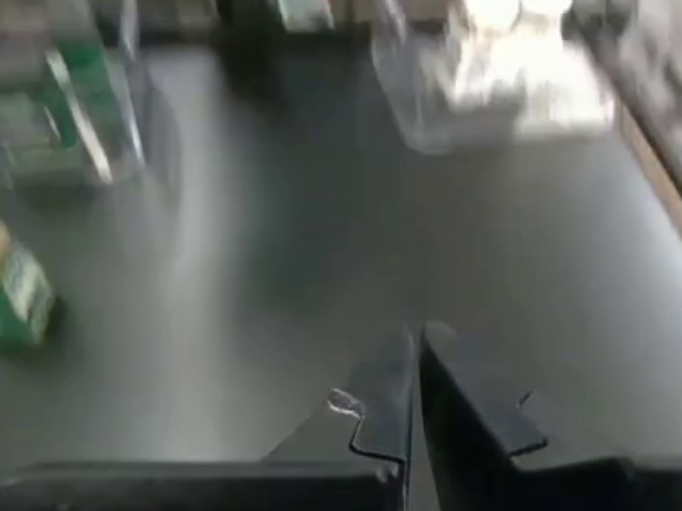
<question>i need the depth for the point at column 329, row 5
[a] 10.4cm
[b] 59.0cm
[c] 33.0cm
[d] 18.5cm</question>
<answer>[b] 59.0cm</answer>
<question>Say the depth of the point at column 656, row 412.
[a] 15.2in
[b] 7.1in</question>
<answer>[a] 15.2in</answer>
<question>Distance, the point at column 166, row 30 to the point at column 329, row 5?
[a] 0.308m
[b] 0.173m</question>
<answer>[b] 0.173m</answer>
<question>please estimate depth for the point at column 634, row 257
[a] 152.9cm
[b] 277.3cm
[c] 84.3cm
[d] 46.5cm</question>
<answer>[d] 46.5cm</answer>
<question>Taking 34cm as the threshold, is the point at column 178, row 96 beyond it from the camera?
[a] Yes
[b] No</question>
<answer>[a] Yes</answer>
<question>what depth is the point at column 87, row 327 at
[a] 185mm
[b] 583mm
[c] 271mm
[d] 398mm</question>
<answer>[d] 398mm</answer>
